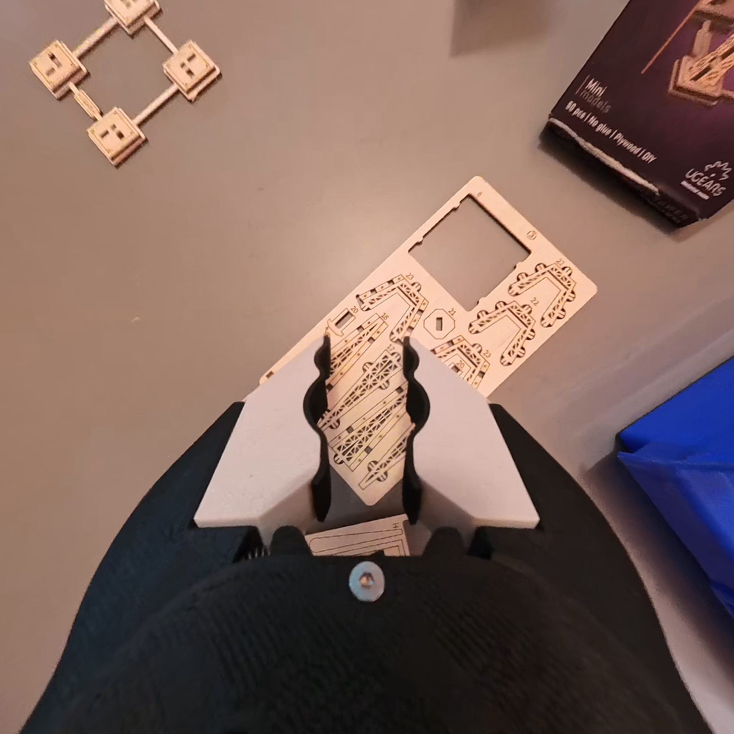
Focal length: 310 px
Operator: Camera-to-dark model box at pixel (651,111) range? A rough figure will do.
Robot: 14 cm
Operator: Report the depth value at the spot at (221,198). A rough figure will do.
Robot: 18 cm
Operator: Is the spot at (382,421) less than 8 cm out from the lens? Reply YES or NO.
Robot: NO
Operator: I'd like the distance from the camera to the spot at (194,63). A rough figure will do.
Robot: 18 cm
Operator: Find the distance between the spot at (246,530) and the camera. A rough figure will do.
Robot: 6 cm
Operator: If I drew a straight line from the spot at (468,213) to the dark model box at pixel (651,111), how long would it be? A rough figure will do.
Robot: 9 cm
